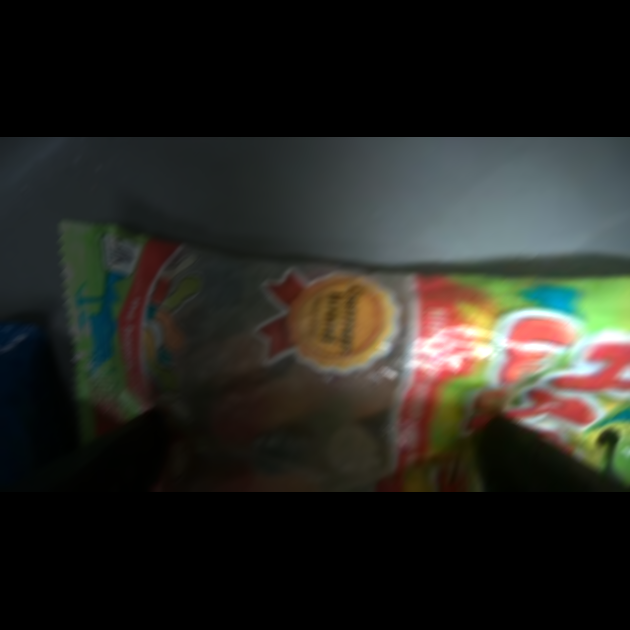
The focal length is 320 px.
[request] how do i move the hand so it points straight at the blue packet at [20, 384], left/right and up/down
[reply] 89mm left and 11mm up
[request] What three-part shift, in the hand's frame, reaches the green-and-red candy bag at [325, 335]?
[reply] 3mm right, 33mm up and 2mm back
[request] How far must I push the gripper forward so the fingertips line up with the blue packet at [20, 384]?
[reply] approximately 6mm
